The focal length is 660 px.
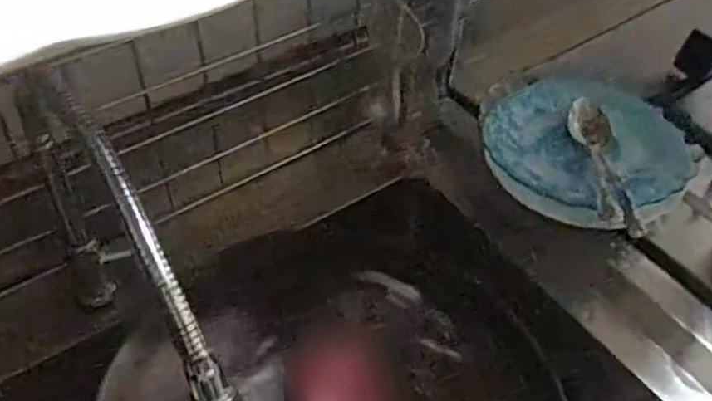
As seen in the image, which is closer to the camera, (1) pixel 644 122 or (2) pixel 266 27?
(2) pixel 266 27

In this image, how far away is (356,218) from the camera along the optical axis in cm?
68.9

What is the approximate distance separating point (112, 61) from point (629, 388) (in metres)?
0.51

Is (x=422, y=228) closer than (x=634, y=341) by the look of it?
No

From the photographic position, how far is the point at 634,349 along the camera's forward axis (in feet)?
1.96

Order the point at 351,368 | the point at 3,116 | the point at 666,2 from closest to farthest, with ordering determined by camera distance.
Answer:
1. the point at 3,116
2. the point at 351,368
3. the point at 666,2

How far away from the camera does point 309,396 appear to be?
50.9 centimetres

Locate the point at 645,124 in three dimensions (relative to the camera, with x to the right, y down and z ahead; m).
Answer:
(0.312, -0.082, 0.726)

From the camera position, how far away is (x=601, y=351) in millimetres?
605

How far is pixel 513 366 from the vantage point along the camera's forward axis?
523mm

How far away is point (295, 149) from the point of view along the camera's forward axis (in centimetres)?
65.2

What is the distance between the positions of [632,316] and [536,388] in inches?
6.24

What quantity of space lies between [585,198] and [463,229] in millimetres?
121

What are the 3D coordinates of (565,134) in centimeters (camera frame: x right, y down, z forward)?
(22.5, -7.0, 72.0)

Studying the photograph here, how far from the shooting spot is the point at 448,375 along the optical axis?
0.53 metres

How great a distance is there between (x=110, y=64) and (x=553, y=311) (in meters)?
0.45

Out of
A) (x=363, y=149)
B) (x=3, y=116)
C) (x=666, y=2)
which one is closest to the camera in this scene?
(x=3, y=116)

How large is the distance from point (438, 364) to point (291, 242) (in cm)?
21.1

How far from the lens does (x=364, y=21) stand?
2.034ft

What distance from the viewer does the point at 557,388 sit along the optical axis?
507 millimetres

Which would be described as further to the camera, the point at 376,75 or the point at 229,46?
the point at 376,75

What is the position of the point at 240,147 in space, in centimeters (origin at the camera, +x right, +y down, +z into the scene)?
(-11.1, -5.1, 63.0)

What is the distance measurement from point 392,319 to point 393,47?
260mm
